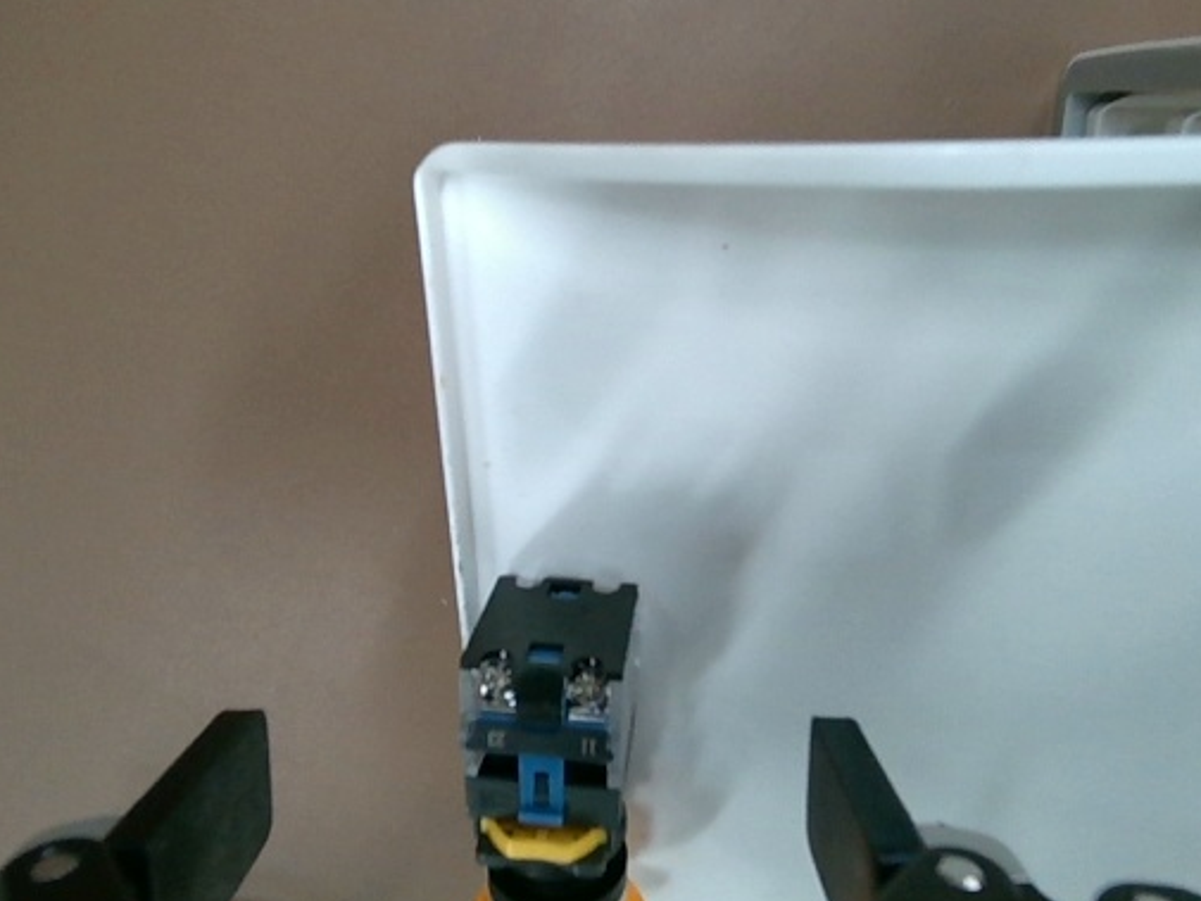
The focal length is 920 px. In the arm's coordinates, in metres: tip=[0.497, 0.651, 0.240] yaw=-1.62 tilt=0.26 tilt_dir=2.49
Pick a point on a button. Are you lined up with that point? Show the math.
Button: at (545, 785)
Spot straight below the gripper: (558, 703)
Gap right in the picture ≈ -0.003 m
Gap up in the picture ≈ -0.019 m
Picture right, in the arm's axes = (cos(yaw), sin(yaw)) = (cos(-1.62), sin(-1.62)) = (-0.049, -0.999)
Picture up, in the arm's axes = (-sin(yaw), cos(yaw)) = (0.999, -0.049)
Move = gap right × picture right + gap up × picture up = -0.003 × (-0.049, -0.999) + (-0.019) × (0.999, -0.049) = (-0.019, 0.004) m
Target = tip + move = (0.497, 0.651) + (-0.019, 0.004) = (0.478, 0.655) m
Length of the move = √((-0.019)² + 0.004²) = 0.019 m
Lined up (within 0.02 m)? 0.019 < 0.02, so yes
